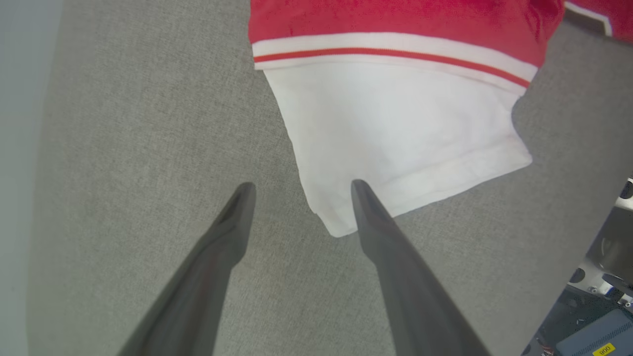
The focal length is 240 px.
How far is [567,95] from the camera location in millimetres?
148

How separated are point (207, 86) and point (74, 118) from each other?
149mm

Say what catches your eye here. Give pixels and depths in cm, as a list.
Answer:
- white sleeve [395,124]: 15.3 cm

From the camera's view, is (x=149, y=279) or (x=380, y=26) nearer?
(x=380, y=26)

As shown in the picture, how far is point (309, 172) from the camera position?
169mm

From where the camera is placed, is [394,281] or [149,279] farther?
[149,279]

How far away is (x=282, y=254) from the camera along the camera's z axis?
0.178 m

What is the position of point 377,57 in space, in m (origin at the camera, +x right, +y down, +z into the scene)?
(0.038, -0.070, 0.148)

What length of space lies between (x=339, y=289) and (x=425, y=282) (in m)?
0.130

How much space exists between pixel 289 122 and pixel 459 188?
0.122 meters

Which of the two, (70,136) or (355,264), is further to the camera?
(70,136)

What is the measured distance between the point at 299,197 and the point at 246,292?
0.289ft

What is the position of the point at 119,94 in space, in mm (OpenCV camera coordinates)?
(-164, -64, 196)

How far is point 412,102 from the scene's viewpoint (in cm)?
15.0

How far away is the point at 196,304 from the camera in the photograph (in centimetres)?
5.9

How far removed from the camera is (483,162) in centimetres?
15.4

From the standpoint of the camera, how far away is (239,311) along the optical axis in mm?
190

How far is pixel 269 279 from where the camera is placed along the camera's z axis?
0.182 meters
